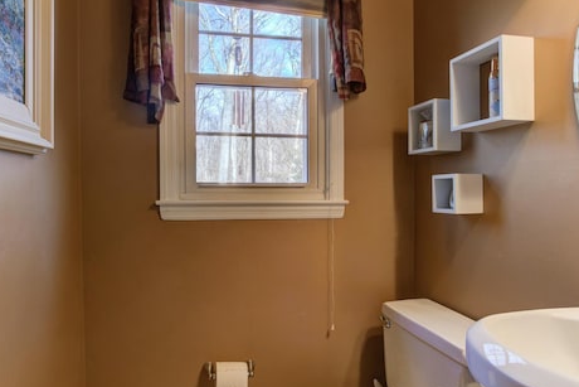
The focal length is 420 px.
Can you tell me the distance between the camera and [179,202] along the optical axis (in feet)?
5.41

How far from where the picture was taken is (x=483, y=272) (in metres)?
1.37

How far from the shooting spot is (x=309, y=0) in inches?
65.9

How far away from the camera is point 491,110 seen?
1.19m

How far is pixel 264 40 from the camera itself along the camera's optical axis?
68.3 inches

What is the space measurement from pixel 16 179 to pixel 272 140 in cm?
93

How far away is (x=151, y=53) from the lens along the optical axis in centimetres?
151

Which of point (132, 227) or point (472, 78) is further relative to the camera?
point (132, 227)

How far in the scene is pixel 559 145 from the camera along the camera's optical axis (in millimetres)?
1053

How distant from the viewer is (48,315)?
1.31 meters

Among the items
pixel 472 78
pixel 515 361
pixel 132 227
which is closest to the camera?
pixel 515 361

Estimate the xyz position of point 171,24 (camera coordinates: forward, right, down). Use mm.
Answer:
(1609, -457, -659)

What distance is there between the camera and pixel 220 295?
5.64ft

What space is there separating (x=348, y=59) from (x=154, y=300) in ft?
4.00

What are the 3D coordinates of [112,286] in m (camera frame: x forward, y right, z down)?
(1.67, -0.68, 0.35)

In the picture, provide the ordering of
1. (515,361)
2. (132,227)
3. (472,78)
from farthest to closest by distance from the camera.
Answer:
(132,227), (472,78), (515,361)

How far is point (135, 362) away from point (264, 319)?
520 millimetres

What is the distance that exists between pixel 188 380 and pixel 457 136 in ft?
4.57

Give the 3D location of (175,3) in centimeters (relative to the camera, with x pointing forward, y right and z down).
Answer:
(164, -45, -76)

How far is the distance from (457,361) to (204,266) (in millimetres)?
978

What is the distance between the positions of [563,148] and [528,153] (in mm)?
123

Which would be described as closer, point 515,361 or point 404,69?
point 515,361
